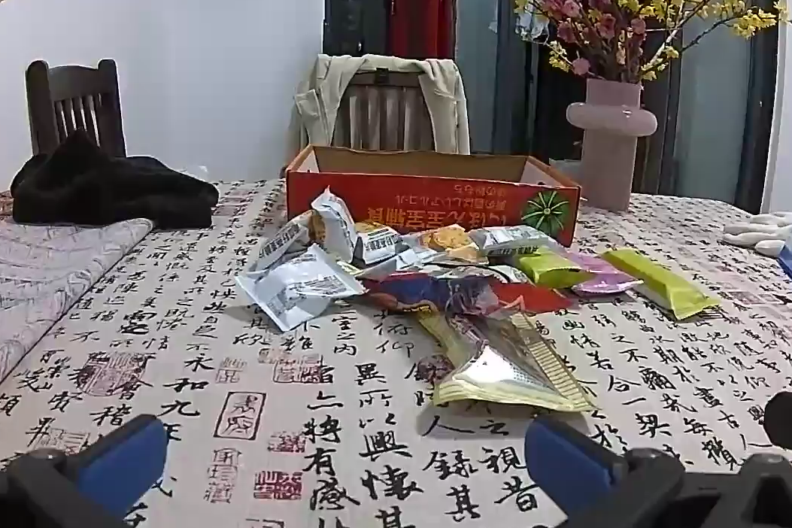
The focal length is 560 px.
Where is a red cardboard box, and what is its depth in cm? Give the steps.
Pixel: (408, 190)
Edge pixels: (286, 179), (578, 203)
Apparent size = sqrt((578 - 286)**2 + (203 - 179)**2) = 293 px
Actual size ~ 32.4 cm
Distance = focal length * actual size / apparent size = 560 * 32.4 / 293 = 61.9 cm
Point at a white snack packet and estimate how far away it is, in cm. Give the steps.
Pixel: (295, 292)
Edge pixels: (287, 260), (316, 316)
Apparent size = sqrt((316 - 287)**2 + (316 - 260)**2) = 63 px
Actual size ~ 4.9 cm
Distance = focal length * actual size / apparent size = 560 * 4.9 / 63 = 43.6 cm
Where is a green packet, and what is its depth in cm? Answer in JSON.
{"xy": [666, 289], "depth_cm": 44.1}
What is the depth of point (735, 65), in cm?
217.8
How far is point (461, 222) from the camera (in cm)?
60.0
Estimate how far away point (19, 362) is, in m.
0.333
